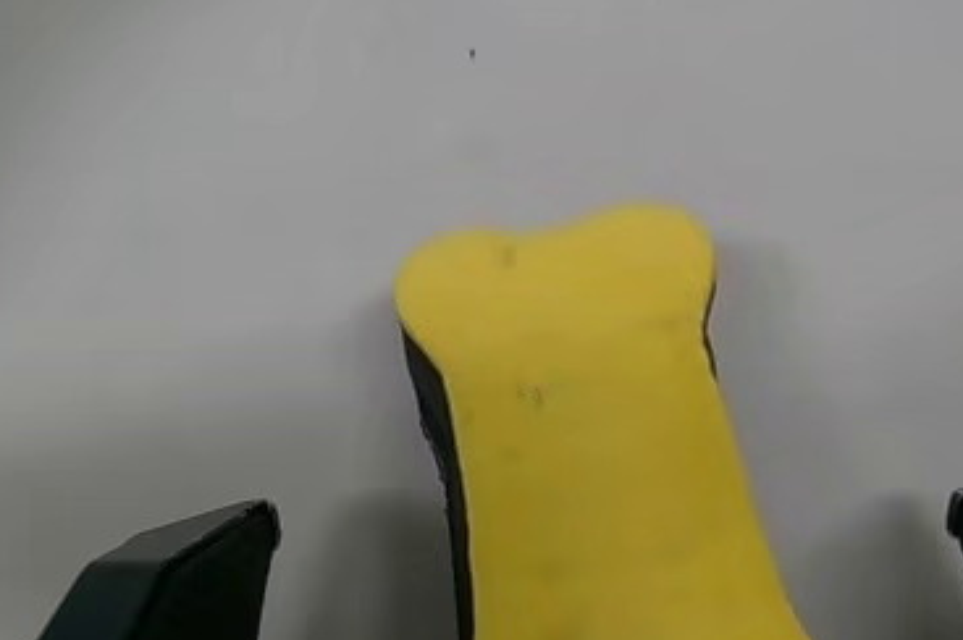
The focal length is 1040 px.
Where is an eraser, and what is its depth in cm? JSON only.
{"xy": [612, 541], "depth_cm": 9.7}
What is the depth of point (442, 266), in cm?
11.8
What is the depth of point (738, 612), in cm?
9.2
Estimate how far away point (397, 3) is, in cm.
16.9
